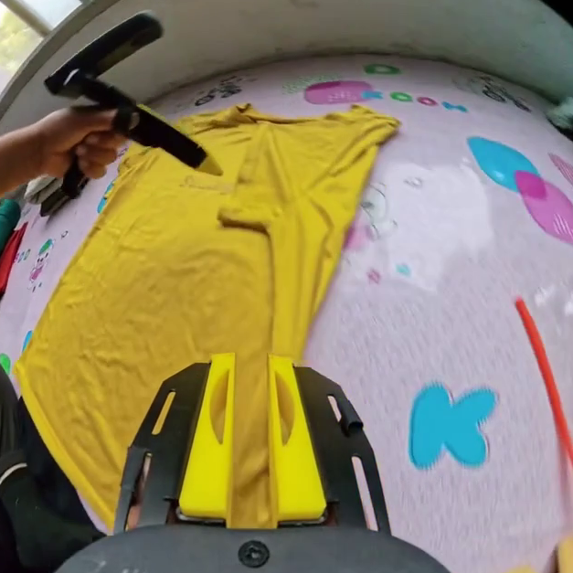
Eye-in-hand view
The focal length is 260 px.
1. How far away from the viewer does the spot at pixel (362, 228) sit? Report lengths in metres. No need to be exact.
0.34 m
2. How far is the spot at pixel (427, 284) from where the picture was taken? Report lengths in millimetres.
290 mm
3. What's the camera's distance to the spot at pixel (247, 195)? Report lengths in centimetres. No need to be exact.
41 cm
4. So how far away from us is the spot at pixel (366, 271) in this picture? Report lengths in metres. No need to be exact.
0.31 m
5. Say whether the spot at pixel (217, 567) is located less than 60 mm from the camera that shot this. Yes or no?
Yes
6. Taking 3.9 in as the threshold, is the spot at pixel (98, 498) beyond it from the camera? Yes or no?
Yes
